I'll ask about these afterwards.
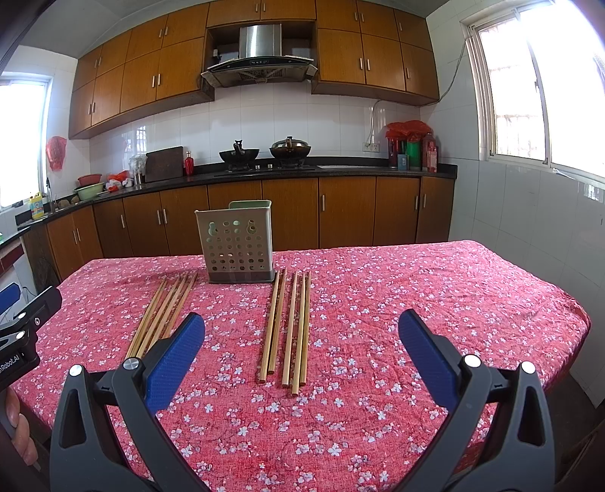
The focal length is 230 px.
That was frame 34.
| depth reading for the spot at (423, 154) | 172 cm |
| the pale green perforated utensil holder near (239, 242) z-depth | 39 cm |
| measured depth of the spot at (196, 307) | 34 cm |
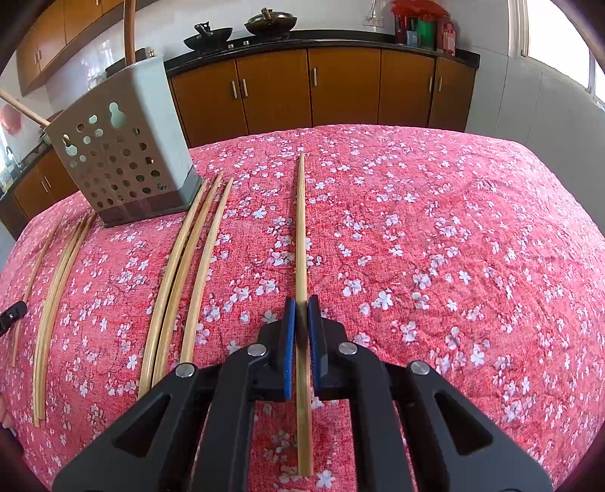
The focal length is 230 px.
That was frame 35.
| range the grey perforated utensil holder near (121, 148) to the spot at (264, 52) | 116 cm |
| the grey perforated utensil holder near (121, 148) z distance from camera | 13 cm |
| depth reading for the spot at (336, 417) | 9 cm |
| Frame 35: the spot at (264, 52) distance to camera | 87 cm |
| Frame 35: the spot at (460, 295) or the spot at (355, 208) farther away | the spot at (355, 208) |
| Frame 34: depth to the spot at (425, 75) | 142 cm |
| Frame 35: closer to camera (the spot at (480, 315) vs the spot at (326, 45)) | the spot at (480, 315) |
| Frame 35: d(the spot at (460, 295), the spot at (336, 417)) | 10 cm |
